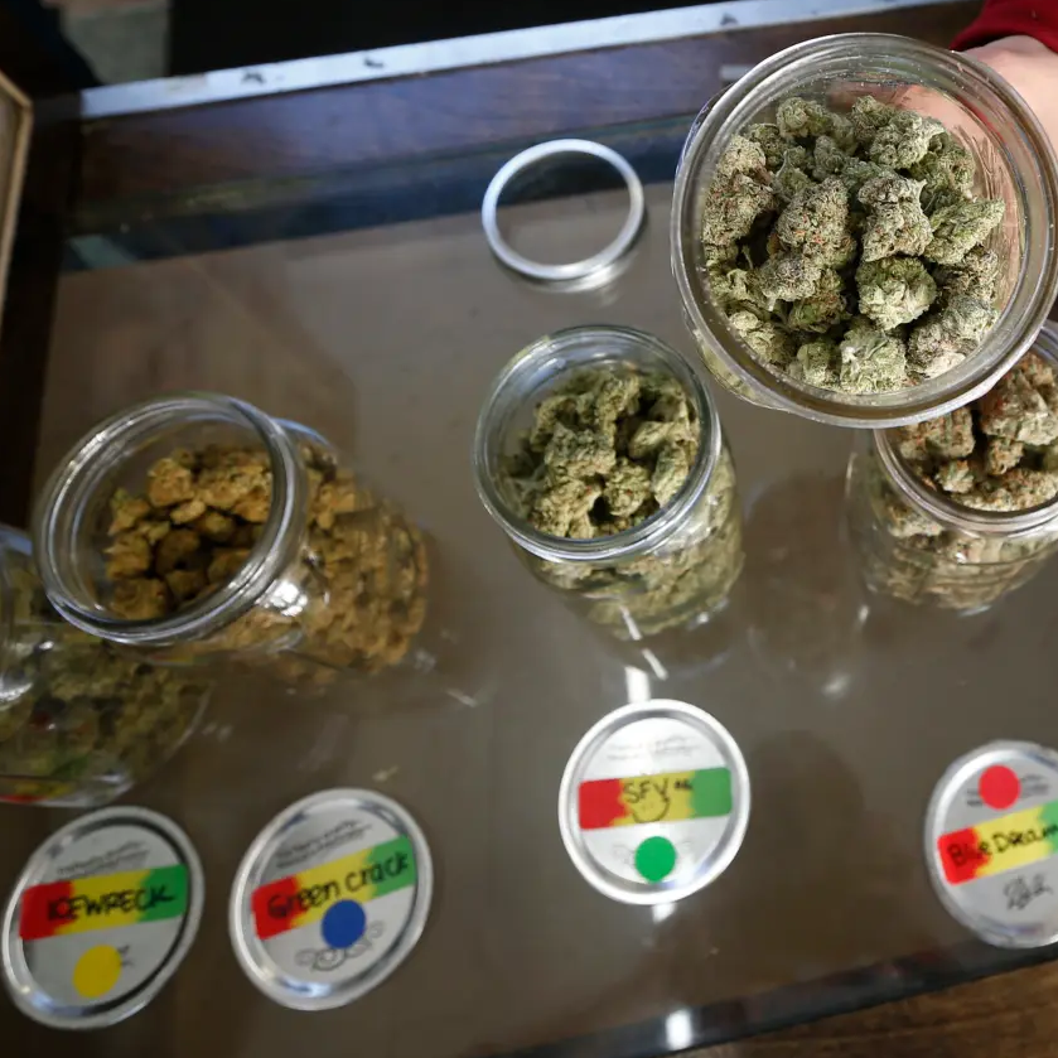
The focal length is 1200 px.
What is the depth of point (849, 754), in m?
0.410
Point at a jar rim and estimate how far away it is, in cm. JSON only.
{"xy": [1017, 165], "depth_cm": 32.6}
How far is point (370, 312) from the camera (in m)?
0.489
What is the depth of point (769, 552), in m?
0.445
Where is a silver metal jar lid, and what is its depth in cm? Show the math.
Pixel: (98, 918)
Opposite edges: (33, 1019), (167, 819)
Size in pixels = sqrt((167 - 33)**2 + (1019 - 819)**2) = 241 px
Real size ~ 8.0 cm
Distance = focal length * real size / size in pixels = 1200 * 8.0 / 241 = 39.8 cm
